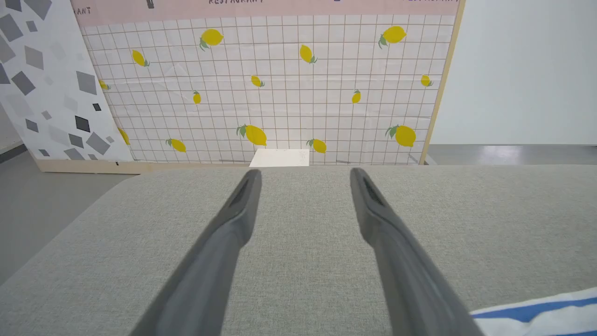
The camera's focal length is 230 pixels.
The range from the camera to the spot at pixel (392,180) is 362 millimeters.
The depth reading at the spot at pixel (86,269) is 238 millimeters.
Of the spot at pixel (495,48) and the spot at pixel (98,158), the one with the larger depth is the spot at pixel (98,158).
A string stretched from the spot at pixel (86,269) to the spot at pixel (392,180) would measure 414 millimeters.
